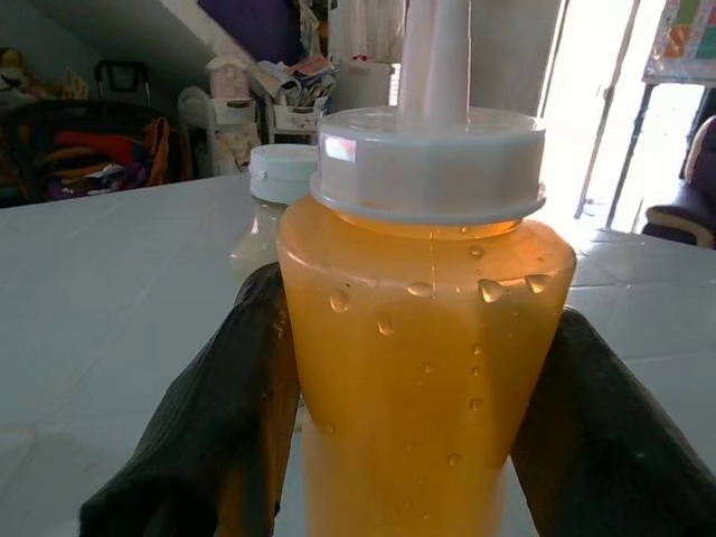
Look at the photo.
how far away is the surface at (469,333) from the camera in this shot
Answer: 6.0 centimetres.
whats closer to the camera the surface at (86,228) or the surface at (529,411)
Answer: The surface at (529,411).
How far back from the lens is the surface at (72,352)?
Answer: 26.5 centimetres.
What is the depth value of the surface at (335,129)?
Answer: 6.4 centimetres.
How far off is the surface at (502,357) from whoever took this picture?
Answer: 6.3 centimetres.
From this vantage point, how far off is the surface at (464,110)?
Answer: 6.4 centimetres.
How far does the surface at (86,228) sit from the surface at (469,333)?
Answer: 49.8 centimetres.
